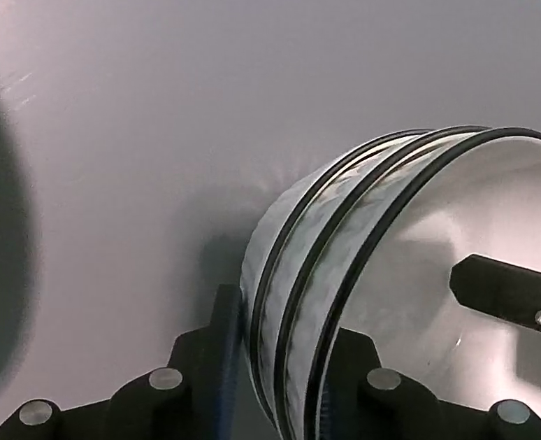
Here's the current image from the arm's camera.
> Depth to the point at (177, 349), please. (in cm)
9.5
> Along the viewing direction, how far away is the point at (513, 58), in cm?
18.8
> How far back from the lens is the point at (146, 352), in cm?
14.8
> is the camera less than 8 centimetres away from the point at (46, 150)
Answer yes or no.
no
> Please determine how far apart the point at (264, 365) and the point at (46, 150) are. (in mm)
96
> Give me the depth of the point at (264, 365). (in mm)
105
